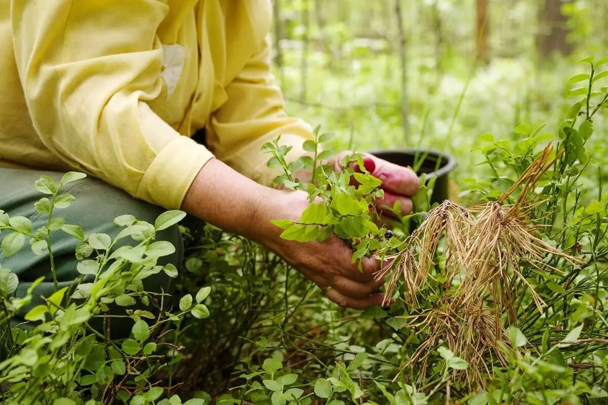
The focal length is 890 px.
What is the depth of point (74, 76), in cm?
115.6
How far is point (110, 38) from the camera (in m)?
1.179
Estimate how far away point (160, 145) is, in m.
1.175
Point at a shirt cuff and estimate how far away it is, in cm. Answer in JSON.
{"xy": [173, 172], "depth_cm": 116.5}
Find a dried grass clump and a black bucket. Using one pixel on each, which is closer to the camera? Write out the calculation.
Dried grass clump: at (475, 272), depth ≈ 101.1 cm
Black bucket: at (425, 167), depth ≈ 194.1 cm
Depths: 101.1 < 194.1
Closer to the camera: dried grass clump
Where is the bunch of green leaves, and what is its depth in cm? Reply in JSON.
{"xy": [331, 197], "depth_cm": 106.6}
